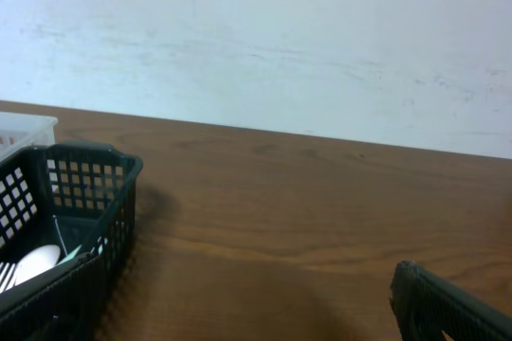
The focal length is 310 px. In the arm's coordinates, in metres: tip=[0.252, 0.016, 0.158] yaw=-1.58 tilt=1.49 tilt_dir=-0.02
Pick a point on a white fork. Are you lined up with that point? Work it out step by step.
White fork: pixel (0, 282)
Going straight down, the gripper lands: below the image
Offset right in the image ≈ -0.206 m
Offset up in the image ≈ 0.116 m
Image right, in the arm's axes = (cos(yaw), sin(yaw)) = (cos(-1.58), sin(-1.58)) = (-0.009, -1.000)
Image up, in the arm's axes = (-sin(yaw), cos(yaw)) = (1.000, -0.009)
Move = offset right × image right + offset up × image up = -0.206 × (-0.009, -1.000) + 0.116 × (1.000, -0.009) = (0.118, 0.205) m
Goal = tip + move = (0.252, 0.016) + (0.118, 0.205) = (0.370, 0.221) m
Distance to move = √(0.118² + 0.205²) = 0.237 m
Lined up (within 0.02 m)? 0.237 ≥ 0.02, so no
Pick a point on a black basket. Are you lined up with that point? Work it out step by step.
Black basket: pixel (53, 198)
Going straight down, the gripper lands: below the image
Offset right in the image ≈ -0.208 m
Offset up in the image ≈ 0.213 m
Image right, in the arm's axes = (cos(yaw), sin(yaw)) = (cos(-1.58), sin(-1.58)) = (-0.009, -1.000)
Image up, in the arm's axes = (-sin(yaw), cos(yaw)) = (1.000, -0.009)
Move = offset right × image right + offset up × image up = -0.208 × (-0.009, -1.000) + 0.213 × (1.000, -0.009) = (0.215, 0.206) m
Goal = tip + move = (0.252, 0.016) + (0.215, 0.206) = (0.467, 0.222) m
Distance to move = √(0.215² + 0.206²) = 0.298 m
Lined up (within 0.02 m)? 0.298 ≥ 0.02, so no
